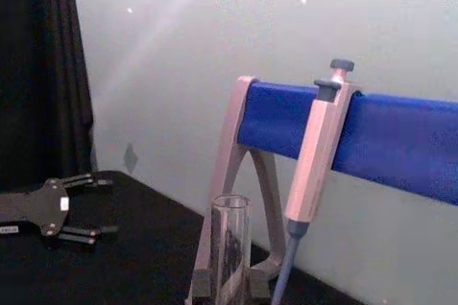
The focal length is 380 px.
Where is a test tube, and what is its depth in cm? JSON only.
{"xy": [229, 235], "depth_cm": 14.0}
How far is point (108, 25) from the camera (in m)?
0.84
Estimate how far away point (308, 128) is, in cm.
30.7
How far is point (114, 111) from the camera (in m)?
0.91
